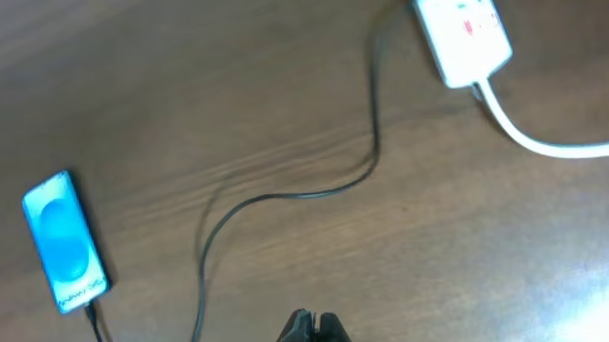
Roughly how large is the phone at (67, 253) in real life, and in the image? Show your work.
Physical span ≈ 15.8 cm
Endpoints: (42, 183), (86, 303)
Span in the image = √((86 − 42)² + (303 − 183)²) = 128 px
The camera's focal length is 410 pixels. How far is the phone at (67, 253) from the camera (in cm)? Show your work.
Distance from the camera = focal length × physical span ÷ span in the image = 410 × 15.8 ÷ 128 = 50.6 cm
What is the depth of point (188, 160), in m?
0.469
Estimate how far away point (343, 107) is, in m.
0.439
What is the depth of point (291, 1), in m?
0.467
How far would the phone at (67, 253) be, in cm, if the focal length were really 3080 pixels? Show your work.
Distance from the camera = focal length × physical span ÷ span in the image = 3080 × 15.8 ÷ 128 = 380.2 cm
